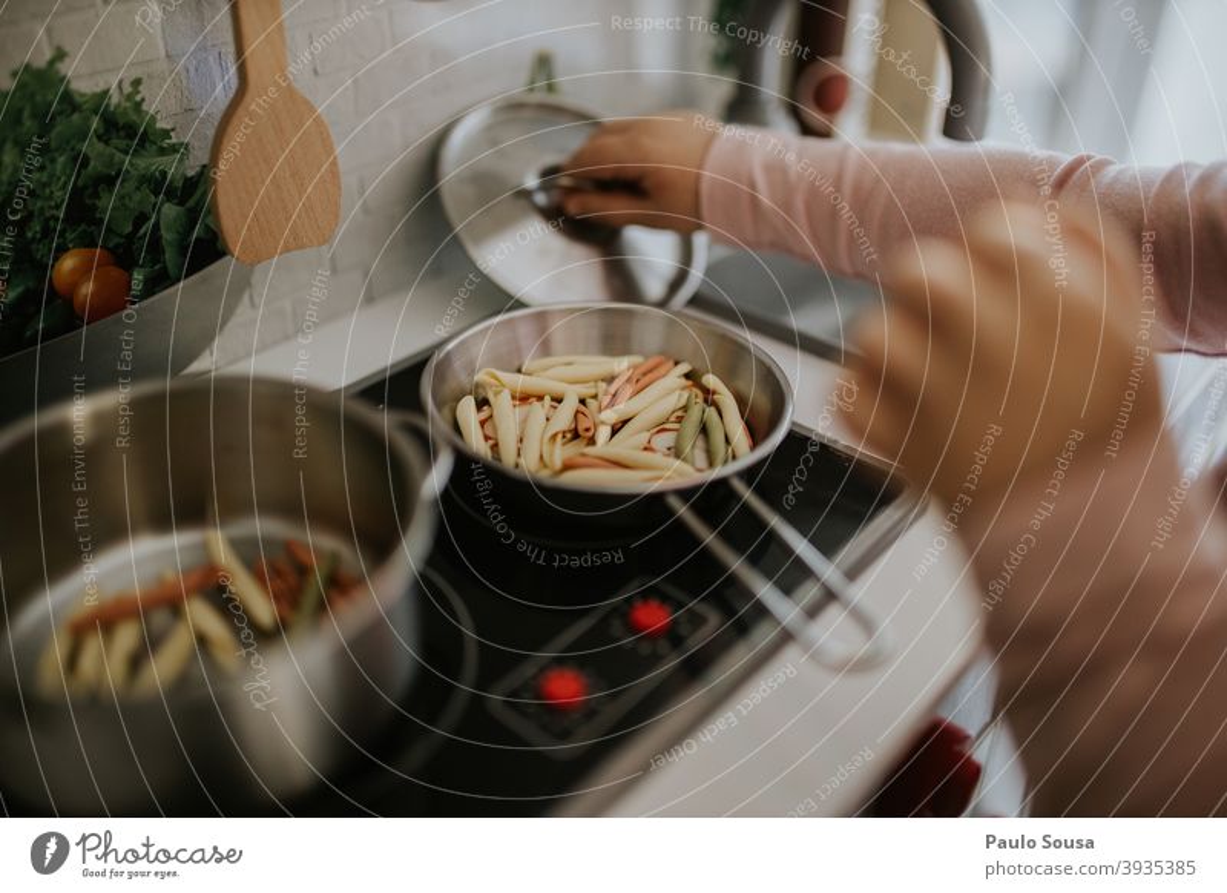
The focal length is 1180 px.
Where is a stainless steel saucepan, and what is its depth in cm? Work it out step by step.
Location: (652, 497)
Opposite edges: (486, 322), (887, 649)
Apparent span = sqrt((887 - 486)^2 + (649 - 322)^2) = 517 px
Actual span: about 29.6 cm
Depth = focal length * actual span / apparent span = 1180 * 29.6 / 517 = 67.6 cm
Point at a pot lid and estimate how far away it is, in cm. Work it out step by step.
Location: (532, 220)
Opposite edges: (450, 134), (677, 306)
Apparent span = sqrt((677 - 450)^2 + (306 - 134)^2) = 285 px
Actual span: about 17.0 cm
Depth = focal length * actual span / apparent span = 1180 * 17.0 / 285 = 70.4 cm
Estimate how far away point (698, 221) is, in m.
0.71
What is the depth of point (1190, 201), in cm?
60.8
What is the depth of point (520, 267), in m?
0.72
